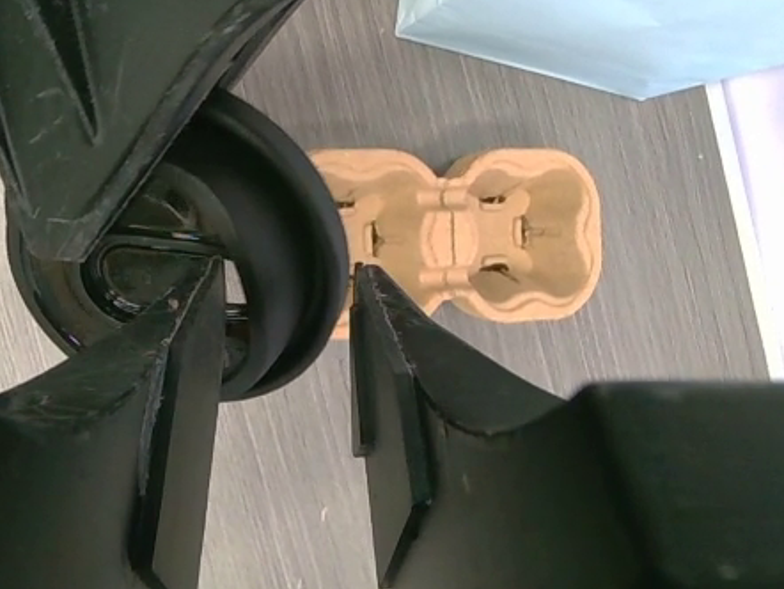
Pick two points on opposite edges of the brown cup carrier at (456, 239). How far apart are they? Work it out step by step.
True size ~ 8.4 cm
Edges: (456, 164), (456, 304)
Size in the image = 304 - 164 = 140 px
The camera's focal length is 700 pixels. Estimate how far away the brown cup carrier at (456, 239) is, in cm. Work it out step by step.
Distance = focal length * true size / size in the image = 700 * 8.4 / 140 = 42.0 cm
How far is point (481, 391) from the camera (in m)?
0.080
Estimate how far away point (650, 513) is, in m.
0.031
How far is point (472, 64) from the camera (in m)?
0.490
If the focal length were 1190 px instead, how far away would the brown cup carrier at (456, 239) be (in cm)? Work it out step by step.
Distance = focal length * true size / size in the image = 1190 * 8.4 / 140 = 71.4 cm
